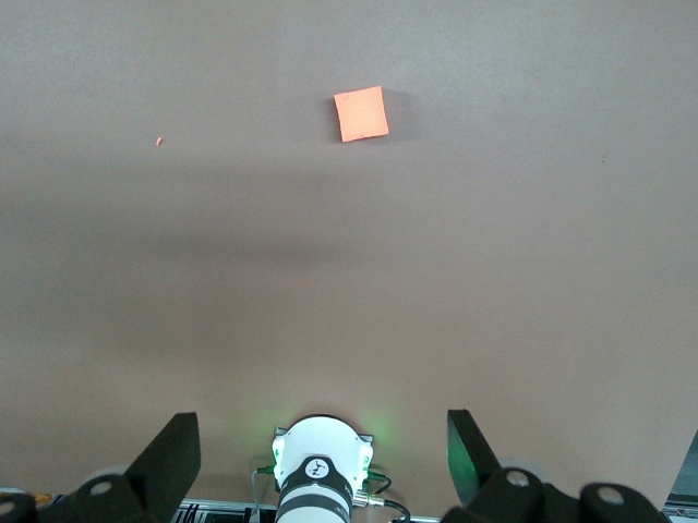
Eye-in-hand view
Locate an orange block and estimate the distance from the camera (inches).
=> (x=361, y=113), 22 in
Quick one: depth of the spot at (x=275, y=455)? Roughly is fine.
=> ~30 in
